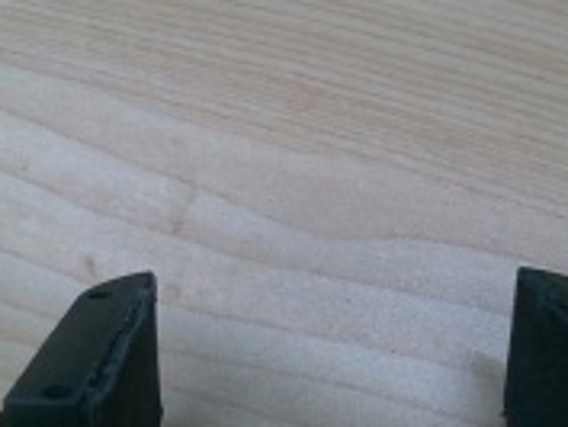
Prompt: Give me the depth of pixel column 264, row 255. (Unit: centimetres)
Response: about 12.6 cm

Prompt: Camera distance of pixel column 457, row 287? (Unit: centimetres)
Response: about 12.1 cm

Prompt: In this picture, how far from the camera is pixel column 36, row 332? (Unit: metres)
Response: about 0.120 m

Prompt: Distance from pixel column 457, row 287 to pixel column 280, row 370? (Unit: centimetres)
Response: about 3.4 cm

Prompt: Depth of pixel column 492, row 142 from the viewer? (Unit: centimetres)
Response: about 13.7 cm

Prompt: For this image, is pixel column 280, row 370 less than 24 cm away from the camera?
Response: yes

